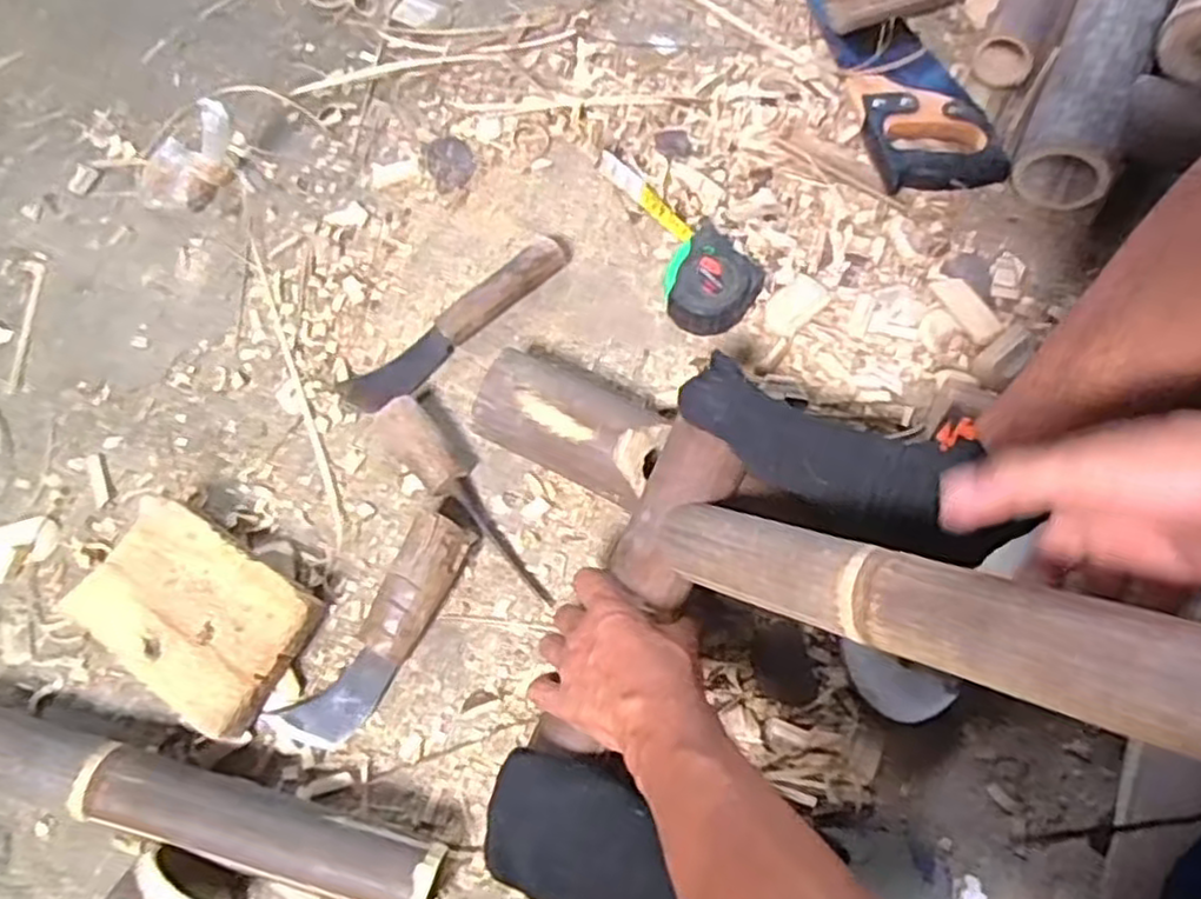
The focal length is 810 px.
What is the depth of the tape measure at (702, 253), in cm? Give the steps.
Edge pixels: (597, 164), (760, 294)
True span across the line of sight ≈ 19.0 cm
Apparent span = √((760 − 597)² + (294 − 164)²) = 208 px
Distance = focal length × true span / apparent span = 810 × 19.0 / 208 = 74.0 cm
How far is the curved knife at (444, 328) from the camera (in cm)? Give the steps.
Edge pixels: (351, 407), (569, 246)
True span across the line of sight ≈ 24.0 cm
Apparent span = √((569 − 351)² + (407 − 246)²) = 271 px
Distance = focal length × true span / apparent span = 810 × 24.0 / 271 = 71.7 cm
